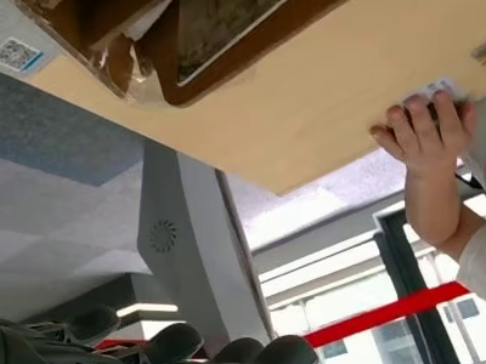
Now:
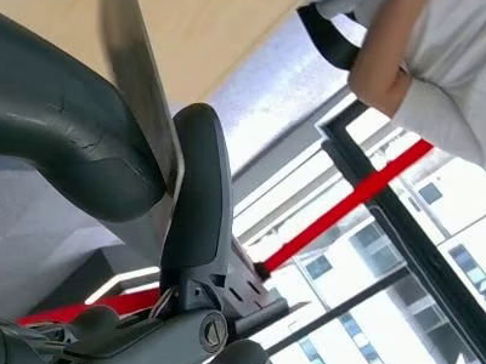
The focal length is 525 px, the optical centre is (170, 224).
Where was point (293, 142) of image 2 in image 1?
[345, 225]
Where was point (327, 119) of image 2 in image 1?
[387, 212]
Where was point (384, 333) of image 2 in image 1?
out of view
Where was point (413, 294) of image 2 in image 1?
out of view
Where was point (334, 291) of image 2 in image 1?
out of view
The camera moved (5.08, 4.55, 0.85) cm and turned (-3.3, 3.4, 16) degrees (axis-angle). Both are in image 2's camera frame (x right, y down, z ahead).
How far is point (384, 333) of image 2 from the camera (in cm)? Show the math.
Match in image 1: out of view, so can't triangulate
Estimated depth ≈ 361.2 cm
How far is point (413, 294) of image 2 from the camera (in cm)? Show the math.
Match in image 1: out of view, so can't triangulate
Estimated depth ≈ 351.1 cm
